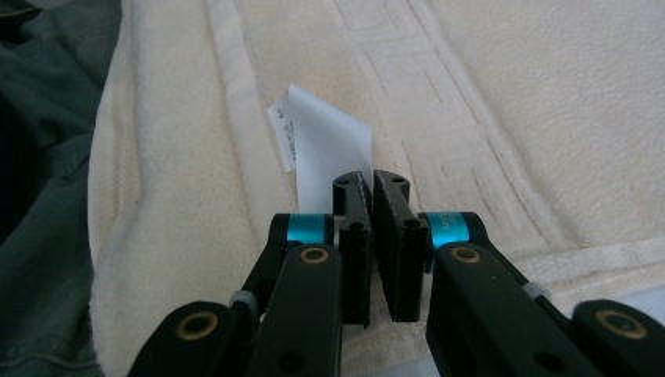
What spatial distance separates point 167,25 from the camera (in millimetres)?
214

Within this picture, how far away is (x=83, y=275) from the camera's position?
7.02 inches

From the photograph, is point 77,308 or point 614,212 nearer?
point 614,212

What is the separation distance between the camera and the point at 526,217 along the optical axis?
0.483 feet

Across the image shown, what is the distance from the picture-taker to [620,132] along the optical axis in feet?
0.50

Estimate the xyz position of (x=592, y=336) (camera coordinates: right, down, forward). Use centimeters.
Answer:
(4.0, 2.3, 5.2)

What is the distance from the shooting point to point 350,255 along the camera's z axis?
79 mm

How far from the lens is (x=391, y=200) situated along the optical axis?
0.09m

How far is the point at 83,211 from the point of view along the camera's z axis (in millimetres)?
203

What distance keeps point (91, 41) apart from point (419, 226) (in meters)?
0.32

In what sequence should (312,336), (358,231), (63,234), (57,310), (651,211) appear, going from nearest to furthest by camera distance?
(312,336), (358,231), (651,211), (57,310), (63,234)

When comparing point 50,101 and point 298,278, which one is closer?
point 298,278

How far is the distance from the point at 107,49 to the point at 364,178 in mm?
270

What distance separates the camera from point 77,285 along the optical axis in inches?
6.88

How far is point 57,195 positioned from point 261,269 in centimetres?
20.1

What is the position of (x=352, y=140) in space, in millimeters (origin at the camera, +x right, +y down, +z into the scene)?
(8, -18, 132)

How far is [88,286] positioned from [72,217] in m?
0.05
